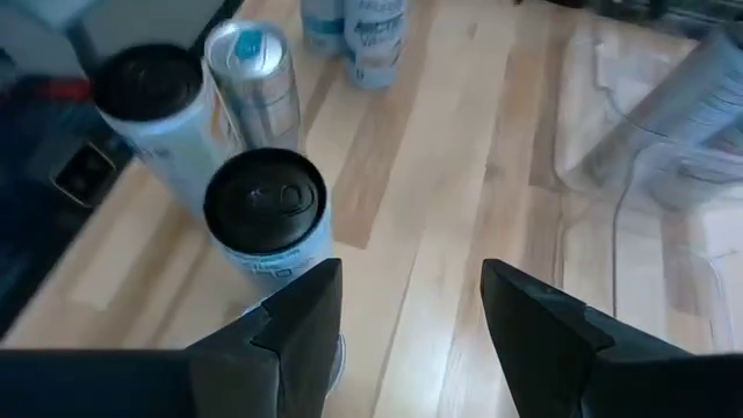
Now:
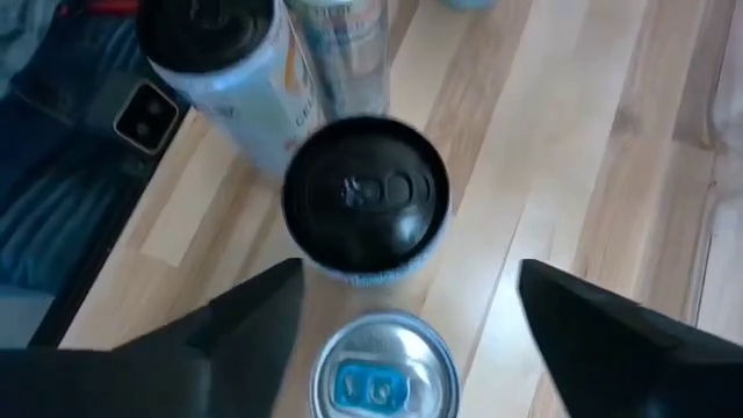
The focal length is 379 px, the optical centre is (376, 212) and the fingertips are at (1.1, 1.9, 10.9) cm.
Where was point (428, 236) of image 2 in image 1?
[311, 228]
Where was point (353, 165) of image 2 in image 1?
[258, 182]
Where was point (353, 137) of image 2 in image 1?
[260, 164]
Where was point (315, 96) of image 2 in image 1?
[238, 149]
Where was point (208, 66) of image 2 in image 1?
[149, 116]
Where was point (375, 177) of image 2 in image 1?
[274, 188]
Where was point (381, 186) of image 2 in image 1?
[278, 194]
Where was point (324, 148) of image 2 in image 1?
[237, 171]
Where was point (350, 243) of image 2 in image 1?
[255, 235]
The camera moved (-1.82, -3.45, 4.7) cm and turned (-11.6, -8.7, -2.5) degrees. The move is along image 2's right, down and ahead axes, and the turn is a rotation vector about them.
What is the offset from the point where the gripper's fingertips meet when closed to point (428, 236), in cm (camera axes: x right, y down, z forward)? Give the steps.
Same point in image 1: (311, 228)
Lens distortion: small
Without the rotation = (311, 228) rotated by (11.6, 8.7, 2.5) degrees = (370, 149)
Shift in y = 149 - 236 = -87 px
Pixels from centre = 149 - 212 = -63 px
Depth = (focal length * move down - pixels from centre * move ahead) / shift = (379 * (-3.45) - (-63) * 4.7) / (-87) = (-1307.55 - (-296.1)) / (-87) = -1011.45 / (-87) = 11.6 cm
Right of the camera = (x - centre x) * depth / focal length = (428 - 376) * 11.6 / 379 = 1.6 cm
Down from the camera = (y - centre y) * depth / focal length = (236 - 212) * 11.6 / 379 = 0.7 cm
From the fingertips = (right, down, depth) - fingertips = (1.6, 0.7, 11.6) - (1.1, 1.9, 10.9) = (0.5, -1.2, 0.7) cm
Between the fingers? maybe
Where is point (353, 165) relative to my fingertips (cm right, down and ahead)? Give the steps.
Same point in image 1: (258, 182)
Lens distortion: small
Without the rotation = (258, 182) rotated by (11.6, 8.7, 2.5) degrees = (319, 101)
Shift in y = 101 - 165 = -64 px
Pixels from centre = 101 - 212 = -111 px
Depth = (focal length * move down - pixels from centre * move ahead) / shift = (379 * (-3.45) - (-111) * 4.7) / (-64) = (-1307.55 - (-521.7)) / (-64) = -785.85 / (-64) = 12.3 cm
Right of the camera = (x - centre x) * depth / focal length = (353 - 376) * 12.3 / 379 = -0.7 cm
Down from the camera = (y - centre y) * depth / focal length = (165 - 212) * 12.3 / 379 = -1.5 cm
From the fingertips = (right, down, depth) - fingertips = (-0.7, -1.5, 12.3) - (1.1, 1.9, 10.9) = (-1.8, -3.4, 1.4) cm
Between the fingers? no
